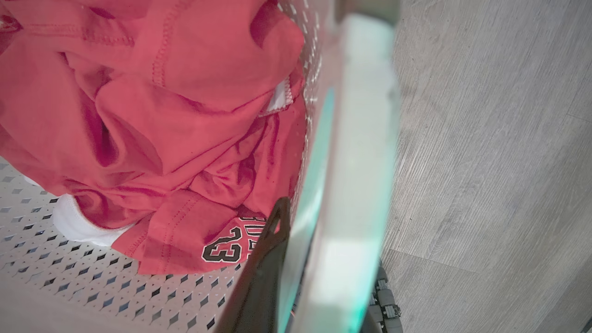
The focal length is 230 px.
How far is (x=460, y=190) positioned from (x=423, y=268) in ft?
0.536

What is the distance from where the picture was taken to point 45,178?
0.617 ft

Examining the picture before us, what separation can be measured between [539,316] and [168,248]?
2.266ft

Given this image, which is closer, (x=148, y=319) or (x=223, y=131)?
(x=223, y=131)

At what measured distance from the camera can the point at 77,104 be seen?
0.145 metres

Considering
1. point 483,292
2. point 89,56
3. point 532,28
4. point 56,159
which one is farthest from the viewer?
point 483,292

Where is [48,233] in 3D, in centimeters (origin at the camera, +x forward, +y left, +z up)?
(20.0, 22.7, -6.3)

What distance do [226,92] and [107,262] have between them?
195 mm

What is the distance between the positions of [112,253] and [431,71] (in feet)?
1.620

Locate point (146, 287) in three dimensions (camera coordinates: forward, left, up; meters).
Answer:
(0.192, 0.127, -0.106)

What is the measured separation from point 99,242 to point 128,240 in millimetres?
32

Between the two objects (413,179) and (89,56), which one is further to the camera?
(413,179)

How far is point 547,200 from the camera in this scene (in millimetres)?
396

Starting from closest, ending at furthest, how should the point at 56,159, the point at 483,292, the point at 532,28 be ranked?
the point at 56,159
the point at 532,28
the point at 483,292

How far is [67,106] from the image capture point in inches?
5.80

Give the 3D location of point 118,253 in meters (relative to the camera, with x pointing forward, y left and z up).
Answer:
(0.208, 0.163, -0.082)

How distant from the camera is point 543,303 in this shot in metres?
0.421

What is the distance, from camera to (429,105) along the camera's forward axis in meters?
0.386

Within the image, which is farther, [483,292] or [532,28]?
[483,292]

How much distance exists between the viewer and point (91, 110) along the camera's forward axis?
151mm

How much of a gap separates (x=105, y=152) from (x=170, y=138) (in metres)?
0.053

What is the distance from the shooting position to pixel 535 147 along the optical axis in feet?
1.254

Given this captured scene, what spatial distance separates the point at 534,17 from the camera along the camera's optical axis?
342 millimetres
